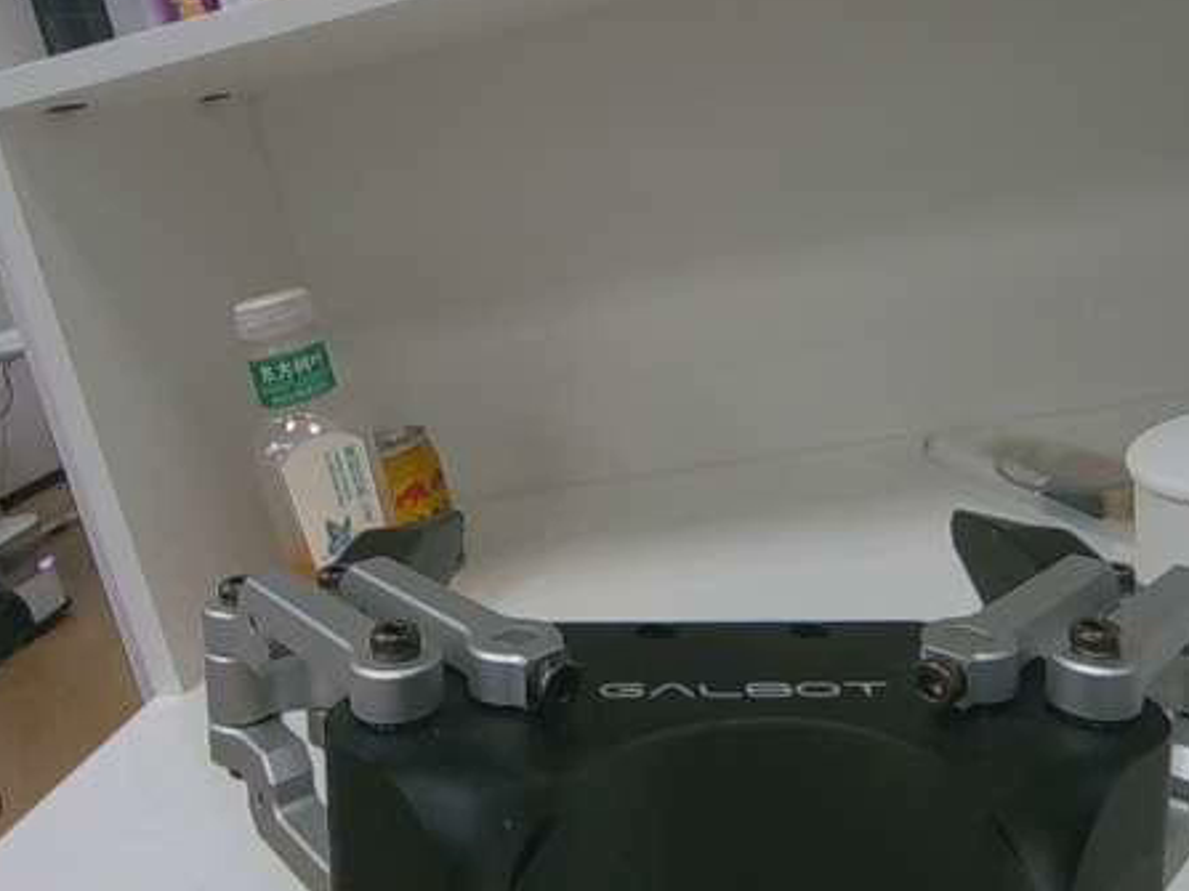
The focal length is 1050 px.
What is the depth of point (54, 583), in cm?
269.4
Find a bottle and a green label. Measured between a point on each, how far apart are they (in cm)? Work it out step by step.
Bottle: at (323, 496), depth ≈ 53.7 cm
Green label: at (288, 381), depth ≈ 54.0 cm
Gap across the image ≈ 6.1 cm
Depth gap = 54.0 − 53.7 = 0.3 cm
Distance = √(gap across the image² + depth gap²) = √(6.1² + 0.3²) = 6.1 cm
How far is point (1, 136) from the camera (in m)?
0.513
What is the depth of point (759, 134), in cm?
67.3
